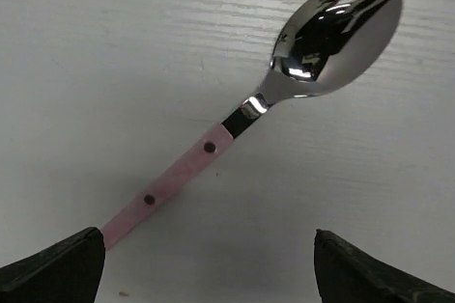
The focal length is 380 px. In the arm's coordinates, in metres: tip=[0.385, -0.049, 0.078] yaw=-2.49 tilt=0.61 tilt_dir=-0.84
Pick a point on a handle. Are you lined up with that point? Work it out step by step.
Handle: pixel (218, 139)
Going straight down, the gripper lands at: (219, 191)
Offset right in the image ≈ 0.001 m
Offset up in the image ≈ 0.031 m
Image right, in the arm's axes = (cos(yaw), sin(yaw)) = (cos(-2.49), sin(-2.49)) = (-0.795, -0.606)
Image up, in the arm's axes = (-sin(yaw), cos(yaw)) = (0.606, -0.795)
Move = offset right * image right + offset up * image up = 0.001 * (-0.795, -0.606) + 0.031 * (0.606, -0.795) = (0.018, -0.025) m
Goal = tip + move = (0.385, -0.049) + (0.018, -0.025) = (0.403, -0.074) m
Distance to move = sqrt(0.018^2 + (-0.025)^2) = 0.031 m
Lined up (within 0.02 m)? 0.031 >= 0.02, so no
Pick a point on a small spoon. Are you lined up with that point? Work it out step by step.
Small spoon: pixel (338, 33)
Going straight down, the gripper lands at: (219, 191)
Offset right in the image ≈ 0.053 m
Offset up in the image ≈ 0.080 m
Image right, in the arm's axes = (cos(yaw), sin(yaw)) = (cos(-2.49), sin(-2.49)) = (-0.795, -0.606)
Image up, in the arm's axes = (-sin(yaw), cos(yaw)) = (0.606, -0.795)
Move = offset right * image right + offset up * image up = 0.053 * (-0.795, -0.606) + 0.080 * (0.606, -0.795) = (0.006, -0.096) m
Goal = tip + move = (0.385, -0.049) + (0.006, -0.096) = (0.391, -0.145) m
Distance to move = sqrt(0.006^2 + (-0.096)^2) = 0.096 m
Lined up (within 0.02 m)? 0.096 >= 0.02, so no
